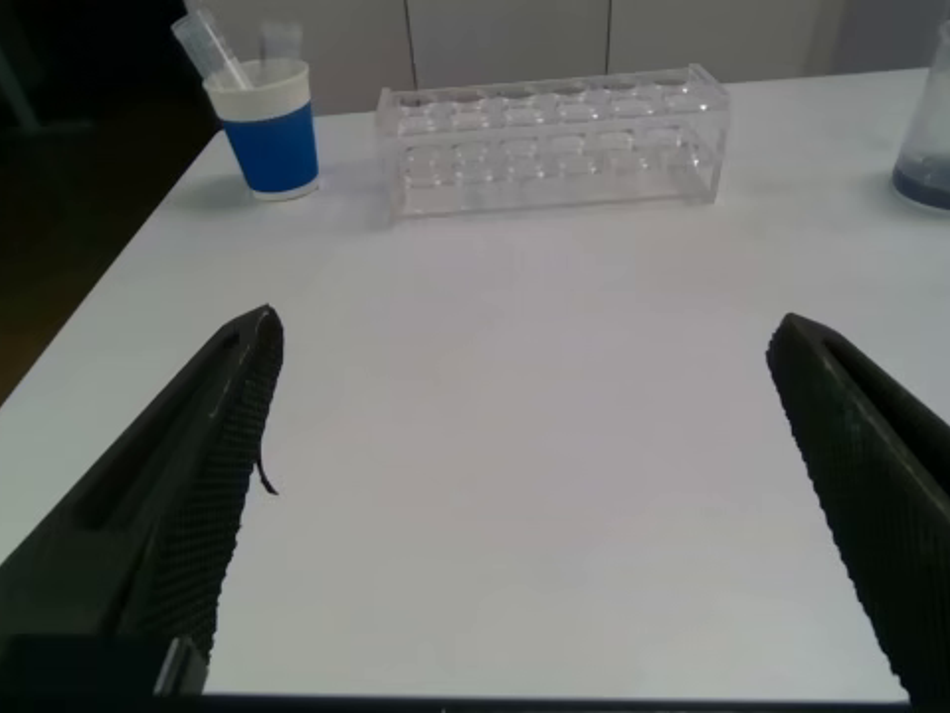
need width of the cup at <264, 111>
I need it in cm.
Best guess: 6.3 centimeters.
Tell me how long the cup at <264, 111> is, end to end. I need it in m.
Approximately 0.106 meters.
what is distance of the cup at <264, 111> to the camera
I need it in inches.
The cup at <264, 111> sits about 18.2 inches away.
